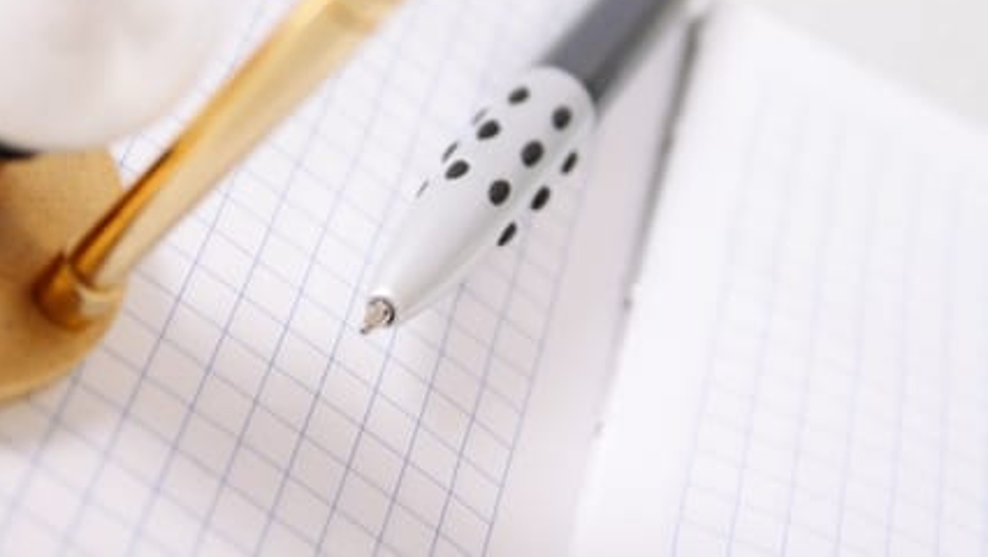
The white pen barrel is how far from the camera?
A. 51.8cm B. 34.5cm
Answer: B
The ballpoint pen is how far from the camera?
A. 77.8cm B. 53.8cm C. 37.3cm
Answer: C
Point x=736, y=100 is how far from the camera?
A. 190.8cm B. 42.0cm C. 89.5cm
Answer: B
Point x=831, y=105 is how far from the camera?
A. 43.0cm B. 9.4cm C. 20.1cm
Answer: A
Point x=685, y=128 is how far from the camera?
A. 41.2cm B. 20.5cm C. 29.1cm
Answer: A
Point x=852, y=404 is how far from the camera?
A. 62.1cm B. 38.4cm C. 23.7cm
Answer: B
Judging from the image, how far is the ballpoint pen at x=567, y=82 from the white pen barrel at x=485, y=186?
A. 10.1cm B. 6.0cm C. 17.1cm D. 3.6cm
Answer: D
